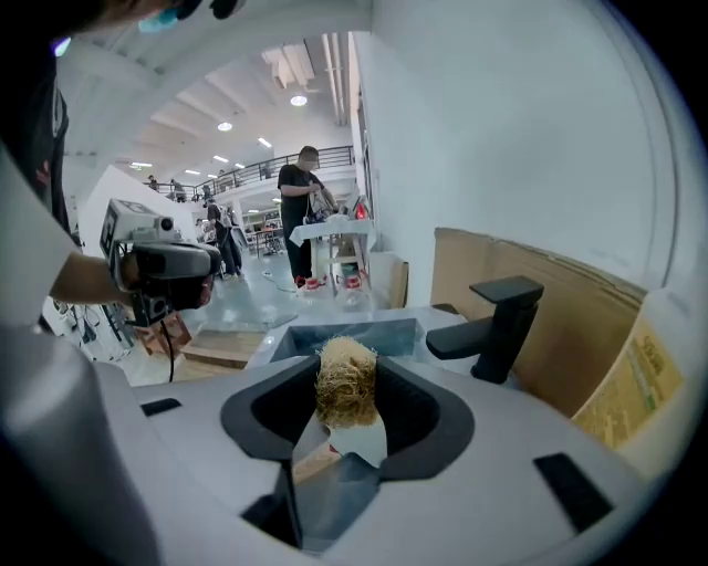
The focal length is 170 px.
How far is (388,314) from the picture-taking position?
0.434m

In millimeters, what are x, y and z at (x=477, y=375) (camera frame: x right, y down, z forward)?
(207, 161, 213)

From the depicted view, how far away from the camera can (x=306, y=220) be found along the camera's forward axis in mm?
1525

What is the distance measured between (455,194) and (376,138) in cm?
162.2

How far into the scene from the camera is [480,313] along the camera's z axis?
0.332 metres

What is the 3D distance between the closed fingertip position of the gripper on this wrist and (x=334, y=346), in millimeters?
8

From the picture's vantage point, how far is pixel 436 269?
587 mm

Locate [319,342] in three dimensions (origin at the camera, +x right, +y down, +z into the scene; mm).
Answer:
(-89, 178, 438)

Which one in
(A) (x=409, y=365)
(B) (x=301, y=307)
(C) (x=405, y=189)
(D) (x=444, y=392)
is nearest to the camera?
(D) (x=444, y=392)

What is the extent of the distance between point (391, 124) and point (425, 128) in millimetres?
661

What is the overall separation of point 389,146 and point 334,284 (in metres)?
1.132

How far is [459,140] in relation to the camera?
34.2 centimetres

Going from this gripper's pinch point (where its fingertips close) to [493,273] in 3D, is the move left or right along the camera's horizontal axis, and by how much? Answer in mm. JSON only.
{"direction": "right", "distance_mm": 309}

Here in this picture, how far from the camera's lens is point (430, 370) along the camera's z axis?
7.9cm

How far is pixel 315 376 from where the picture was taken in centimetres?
9.6

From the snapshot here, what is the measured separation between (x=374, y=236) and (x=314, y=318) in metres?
0.965

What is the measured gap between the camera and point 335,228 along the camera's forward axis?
1267mm

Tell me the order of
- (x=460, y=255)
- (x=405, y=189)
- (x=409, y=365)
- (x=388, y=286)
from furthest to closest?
(x=388, y=286), (x=405, y=189), (x=460, y=255), (x=409, y=365)

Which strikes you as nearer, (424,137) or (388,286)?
(424,137)

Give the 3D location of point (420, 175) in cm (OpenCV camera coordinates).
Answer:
(31.1, -45.9, 64.7)

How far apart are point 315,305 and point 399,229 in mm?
750

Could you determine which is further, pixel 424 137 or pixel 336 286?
pixel 336 286

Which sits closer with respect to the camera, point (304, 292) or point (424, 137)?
point (424, 137)

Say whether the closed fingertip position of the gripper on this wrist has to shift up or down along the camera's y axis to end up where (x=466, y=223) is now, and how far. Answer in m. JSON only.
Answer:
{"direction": "up", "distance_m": 0.202}

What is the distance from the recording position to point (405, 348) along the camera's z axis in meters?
0.441

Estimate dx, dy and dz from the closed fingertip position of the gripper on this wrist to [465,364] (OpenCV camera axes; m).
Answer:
(0.213, 0.104, 0.142)

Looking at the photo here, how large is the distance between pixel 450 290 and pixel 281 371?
531 millimetres
